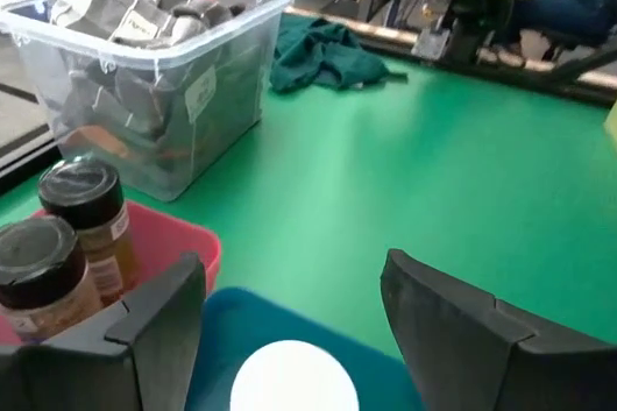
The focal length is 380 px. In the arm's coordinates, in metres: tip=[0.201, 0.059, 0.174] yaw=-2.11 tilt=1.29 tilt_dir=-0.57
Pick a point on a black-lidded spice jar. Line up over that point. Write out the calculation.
Black-lidded spice jar: pixel (29, 264)
Spot straight below the gripper: (270, 364)
Offset right in the image ≈ -0.108 m
Offset up in the image ≈ 0.042 m
Image right, in the arm's axes = (cos(yaw), sin(yaw)) = (cos(-2.11), sin(-2.11)) = (-0.513, -0.858)
Image up, in the arm's axes = (-sin(yaw), cos(yaw)) = (0.858, -0.513)
Move = offset right * image right + offset up * image up = -0.108 * (-0.513, -0.858) + 0.042 * (0.858, -0.513) = (0.091, 0.071) m
New position = tip + move = (0.201, 0.059) + (0.091, 0.071) = (0.292, 0.130) m
Length of the move = sqrt(0.091^2 + 0.071^2) = 0.115 m
Lined up before the move (within 0.02 m)? 0.115 >= 0.02, so no
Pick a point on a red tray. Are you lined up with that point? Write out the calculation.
Red tray: pixel (167, 236)
Spot straight below the gripper: (270, 364)
Offset right in the image ≈ -0.063 m
Offset up in the image ≈ 0.119 m
Image right, in the arm's axes = (cos(yaw), sin(yaw)) = (cos(-2.11), sin(-2.11)) = (-0.513, -0.858)
Image up, in the arm's axes = (-sin(yaw), cos(yaw)) = (0.858, -0.513)
Move = offset right * image right + offset up * image up = -0.063 * (-0.513, -0.858) + 0.119 * (0.858, -0.513) = (0.134, -0.007) m
New position = tip + move = (0.201, 0.059) + (0.134, -0.007) = (0.335, 0.052) m
Length of the move = sqrt(0.134^2 + (-0.007)^2) = 0.134 m
Lined up (within 0.02 m)? 0.134 >= 0.02, so no
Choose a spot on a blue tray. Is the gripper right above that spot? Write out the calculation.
Blue tray: pixel (247, 323)
Spot straight below the gripper: (270, 364)
Offset right in the image ≈ -0.005 m
Offset up in the image ≈ 0.061 m
Image right, in the arm's axes = (cos(yaw), sin(yaw)) = (cos(-2.11), sin(-2.11)) = (-0.513, -0.858)
Image up, in the arm's axes = (-sin(yaw), cos(yaw)) = (0.858, -0.513)
Move = offset right * image right + offset up * image up = -0.005 * (-0.513, -0.858) + 0.061 * (0.858, -0.513) = (0.055, -0.027) m
New position = tip + move = (0.201, 0.059) + (0.055, -0.027) = (0.256, 0.032) m
Length of the move = sqrt(0.055^2 + (-0.027)^2) = 0.061 m
Lined up (within 0.02 m)? 0.061 >= 0.02, so no
